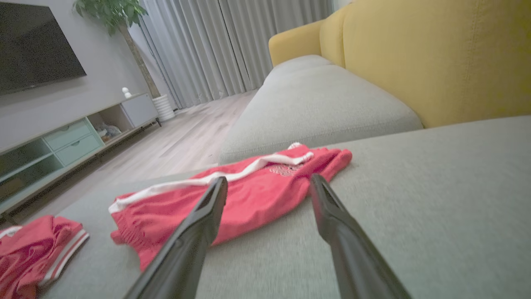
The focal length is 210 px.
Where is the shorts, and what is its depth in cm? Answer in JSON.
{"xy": [256, 190], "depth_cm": 25.4}
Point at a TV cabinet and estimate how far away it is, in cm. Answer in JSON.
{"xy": [62, 141], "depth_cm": 172.4}
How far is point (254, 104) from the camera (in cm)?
87.8
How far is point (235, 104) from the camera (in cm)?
282.8
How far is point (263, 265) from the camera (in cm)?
18.9
